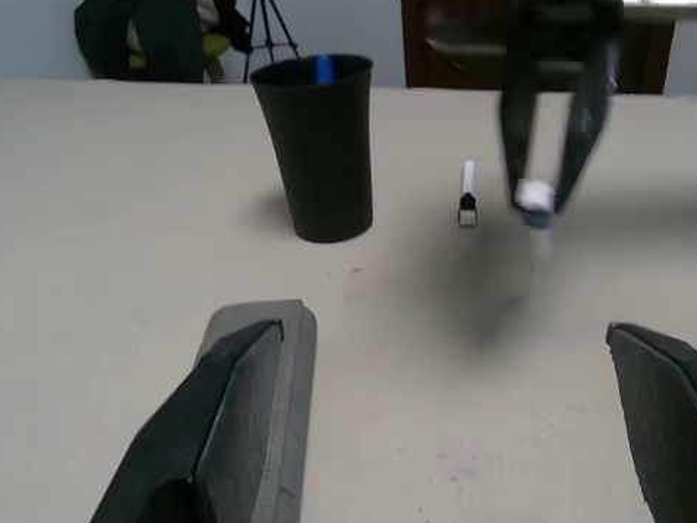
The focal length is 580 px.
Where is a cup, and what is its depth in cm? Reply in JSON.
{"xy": [312, 139], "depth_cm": 36.8}
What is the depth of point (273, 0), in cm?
218.0
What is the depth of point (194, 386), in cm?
8.9
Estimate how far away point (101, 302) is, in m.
0.38
